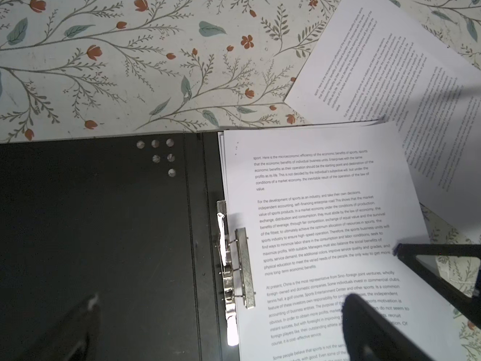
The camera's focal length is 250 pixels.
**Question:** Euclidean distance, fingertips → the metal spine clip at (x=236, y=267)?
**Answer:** About 167 millimetres.

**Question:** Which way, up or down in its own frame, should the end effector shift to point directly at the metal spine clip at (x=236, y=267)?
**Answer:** Down.

